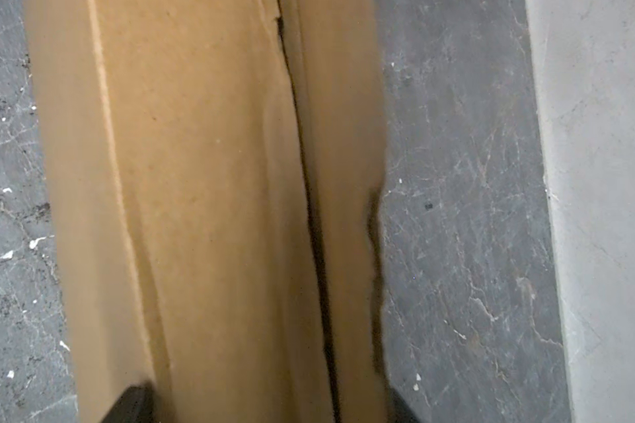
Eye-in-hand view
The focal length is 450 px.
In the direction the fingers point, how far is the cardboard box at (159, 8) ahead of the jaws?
Approx. 2.6 cm.
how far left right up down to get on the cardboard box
Move 1.8 cm to the left and 7.3 cm up to align with the cardboard box.
